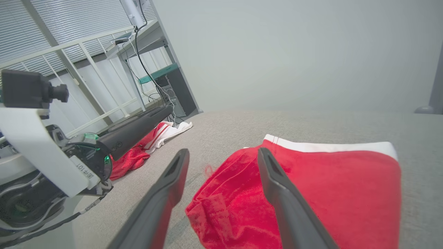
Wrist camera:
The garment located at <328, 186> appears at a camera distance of 14.3 cm.
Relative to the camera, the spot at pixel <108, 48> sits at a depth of 138.0 cm.
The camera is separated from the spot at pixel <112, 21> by 208.5 cm.
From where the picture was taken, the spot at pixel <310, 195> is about 14.3 cm away.
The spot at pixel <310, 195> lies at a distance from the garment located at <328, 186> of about 1.7 cm.
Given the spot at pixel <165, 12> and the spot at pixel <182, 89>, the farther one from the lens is the spot at pixel <182, 89>.
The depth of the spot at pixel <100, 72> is 215.8 cm.
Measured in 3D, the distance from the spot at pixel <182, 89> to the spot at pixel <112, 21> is 137.5 cm.
